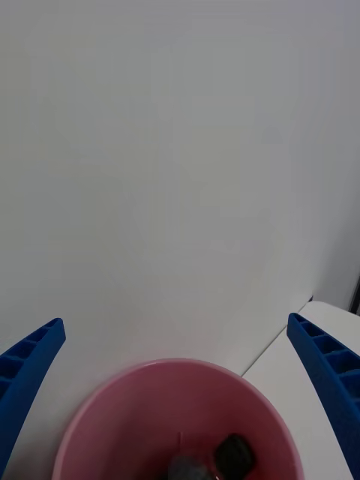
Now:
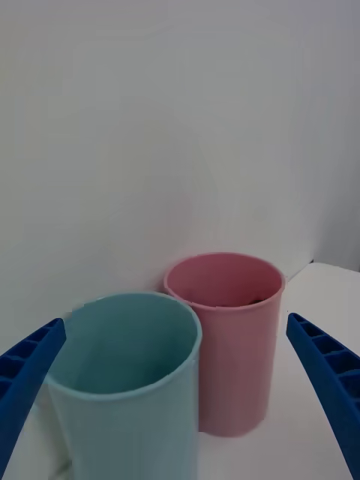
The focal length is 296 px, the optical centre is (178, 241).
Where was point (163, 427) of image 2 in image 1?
out of view
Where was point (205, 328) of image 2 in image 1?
out of view
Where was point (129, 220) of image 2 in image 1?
out of view
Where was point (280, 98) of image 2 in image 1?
[305, 87]
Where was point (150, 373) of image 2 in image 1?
out of view
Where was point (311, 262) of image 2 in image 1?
[310, 300]
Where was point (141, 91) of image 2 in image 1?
out of view
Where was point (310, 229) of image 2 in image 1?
[314, 266]
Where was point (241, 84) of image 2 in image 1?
[245, 54]
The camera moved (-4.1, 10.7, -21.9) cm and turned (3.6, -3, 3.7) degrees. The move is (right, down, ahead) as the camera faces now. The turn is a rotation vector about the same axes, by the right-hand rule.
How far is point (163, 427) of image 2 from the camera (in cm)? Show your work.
In image 1: out of view, so can't triangulate
Depth by eye ~ 26.3 cm
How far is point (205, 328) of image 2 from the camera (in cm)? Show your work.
In image 1: out of view, so can't triangulate
Depth by eye ~ 35.4 cm
